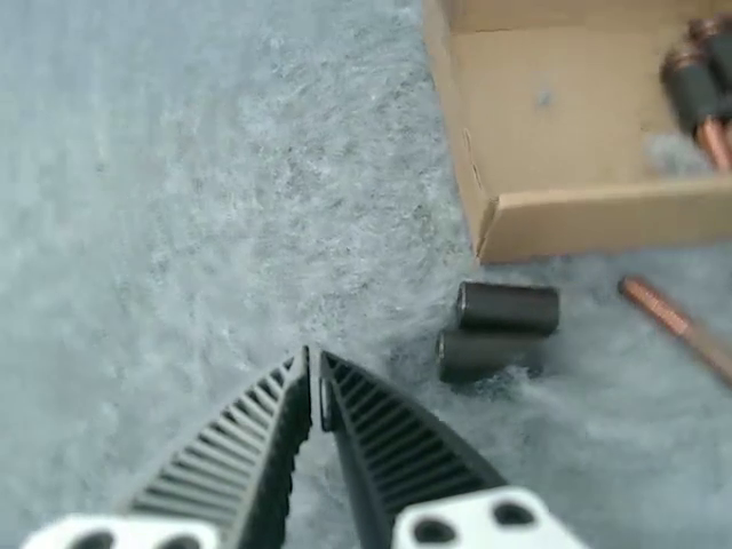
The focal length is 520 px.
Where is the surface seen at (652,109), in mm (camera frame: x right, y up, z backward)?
(124, 74, -223)

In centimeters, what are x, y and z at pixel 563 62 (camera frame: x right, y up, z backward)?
(9.0, 9.9, -23.5)

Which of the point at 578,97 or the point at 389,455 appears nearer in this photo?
the point at 389,455

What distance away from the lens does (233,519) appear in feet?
0.251

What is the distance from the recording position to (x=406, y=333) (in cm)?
17.7

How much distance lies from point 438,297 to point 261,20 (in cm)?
15.9

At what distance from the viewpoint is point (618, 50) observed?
0.777ft

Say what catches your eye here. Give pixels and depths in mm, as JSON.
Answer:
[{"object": "box wall", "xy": [594, 217], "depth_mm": 170}]

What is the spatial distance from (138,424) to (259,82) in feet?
0.488

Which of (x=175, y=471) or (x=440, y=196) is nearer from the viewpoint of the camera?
(x=175, y=471)

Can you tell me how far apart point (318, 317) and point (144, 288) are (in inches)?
2.59

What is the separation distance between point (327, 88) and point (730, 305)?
0.576 ft

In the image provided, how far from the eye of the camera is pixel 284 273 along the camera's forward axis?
189 millimetres

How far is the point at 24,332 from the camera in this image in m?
0.186

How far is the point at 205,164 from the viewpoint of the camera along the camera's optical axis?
0.212m

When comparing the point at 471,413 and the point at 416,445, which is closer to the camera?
the point at 416,445

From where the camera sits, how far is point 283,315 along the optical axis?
0.182 meters

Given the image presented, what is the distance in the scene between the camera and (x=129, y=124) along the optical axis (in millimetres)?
223
